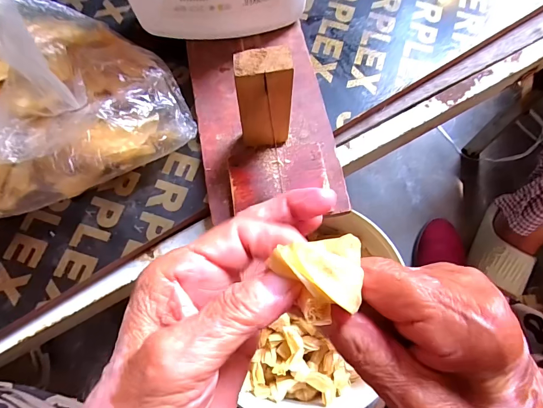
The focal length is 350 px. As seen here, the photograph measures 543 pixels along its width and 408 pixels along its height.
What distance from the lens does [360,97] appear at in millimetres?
352

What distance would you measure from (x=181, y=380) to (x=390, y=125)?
0.317 m

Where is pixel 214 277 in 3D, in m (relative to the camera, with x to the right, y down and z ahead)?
(-0.024, 0.032, 0.148)

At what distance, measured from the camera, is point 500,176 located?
733 mm

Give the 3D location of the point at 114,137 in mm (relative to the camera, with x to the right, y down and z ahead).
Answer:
(-125, -52, 288)

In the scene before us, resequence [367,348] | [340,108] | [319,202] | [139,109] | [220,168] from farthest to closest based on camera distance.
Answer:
1. [340,108]
2. [220,168]
3. [139,109]
4. [319,202]
5. [367,348]

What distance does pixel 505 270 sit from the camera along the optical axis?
60.7cm

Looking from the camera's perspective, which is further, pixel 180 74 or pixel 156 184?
pixel 180 74

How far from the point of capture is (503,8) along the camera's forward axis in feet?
1.274

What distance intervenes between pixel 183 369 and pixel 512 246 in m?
0.683

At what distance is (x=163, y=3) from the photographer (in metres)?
0.320

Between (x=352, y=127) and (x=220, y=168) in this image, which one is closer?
(x=220, y=168)

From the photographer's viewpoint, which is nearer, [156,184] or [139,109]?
[139,109]

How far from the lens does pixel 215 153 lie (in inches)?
12.37

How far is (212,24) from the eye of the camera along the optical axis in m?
0.337

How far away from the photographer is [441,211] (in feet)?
2.345

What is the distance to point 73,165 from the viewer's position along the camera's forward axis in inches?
10.95

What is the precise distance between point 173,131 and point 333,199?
0.183m

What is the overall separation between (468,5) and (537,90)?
0.826 ft

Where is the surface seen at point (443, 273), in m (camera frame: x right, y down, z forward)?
(0.068, 0.028, 0.134)

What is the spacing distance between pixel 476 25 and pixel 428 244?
1.264ft

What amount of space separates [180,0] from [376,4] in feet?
0.704

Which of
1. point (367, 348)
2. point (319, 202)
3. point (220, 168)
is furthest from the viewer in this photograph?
point (220, 168)
